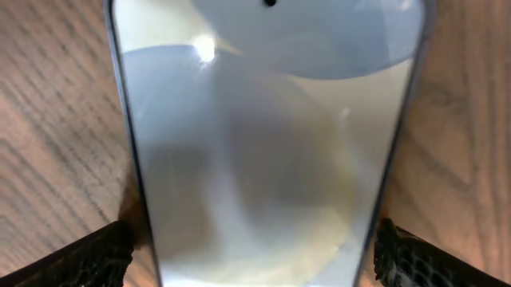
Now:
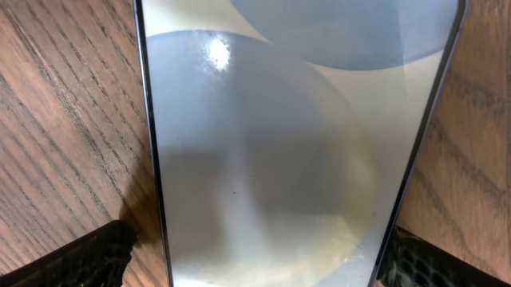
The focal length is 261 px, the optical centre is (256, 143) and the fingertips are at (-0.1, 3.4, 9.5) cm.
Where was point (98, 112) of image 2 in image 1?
[67, 129]
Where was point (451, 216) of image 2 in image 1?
[422, 212]
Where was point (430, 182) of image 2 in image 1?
[399, 182]
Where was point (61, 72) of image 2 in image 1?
[25, 92]
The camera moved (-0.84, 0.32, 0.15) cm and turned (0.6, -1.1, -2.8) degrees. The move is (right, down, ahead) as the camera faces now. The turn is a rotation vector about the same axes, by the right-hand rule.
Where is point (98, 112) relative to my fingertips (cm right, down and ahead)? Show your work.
Same point in image 1: (67, 129)
Lens distortion: small
Corrected for the turn = (67, 129) rotated by (-0.6, 1.1, 2.8) degrees = (75, 123)
Disparity in x = 75 - 98 = -23 px
Pixels from centre = 75 - 256 = -181 px
Depth = (focal length · move right - pixels from centre · move ahead) / disparity = (261 · (-0.84) - (-181) · 0.15) / (-23) = (-219.24 - (-27.15)) / (-23) = -192.09 / (-23) = 8.4 cm
Right of the camera = (x - centre x) · depth / focal length = (98 - 256) · 8.4 / 261 = -5.1 cm
Down from the camera = (y - centre y) · depth / focal length = (112 - 143) · 8.4 / 261 = -1.0 cm
Offset = (right, down, depth) - fingertips = (-5.1, -1.0, 8.4) - (-0.1, 3.4, 9.5) = (-5.0, -4.4, -1.1) cm
Would closing now pinch that exact spot? no
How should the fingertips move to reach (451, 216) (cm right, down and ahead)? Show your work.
Same point in image 1: (422, 212)
Lens distortion: small
Corrected for the turn = (422, 212) rotated by (-0.6, 1.1, 2.8) degrees = (426, 224)
Disparity in x = 426 - 451 = -25 px
Pixels from centre = 426 - 256 = 170 px
Depth = (focal length · move right - pixels from centre · move ahead) / disparity = (261 · (-0.84) - 170 · 0.15) / (-25) = (-219.24 - 25.5) / (-25) = -244.74 / (-25) = 9.8 cm
Right of the camera = (x - centre x) · depth / focal length = (451 - 256) · 9.8 / 261 = 7.3 cm
Down from the camera = (y - centre y) · depth / focal length = (216 - 143) · 9.8 / 261 = 2.7 cm
Offset = (right, down, depth) - fingertips = (7.3, 2.7, 9.8) - (-0.1, 3.4, 9.5) = (7.4, -0.7, 0.3) cm
Would closing now pinch that exact spot? no
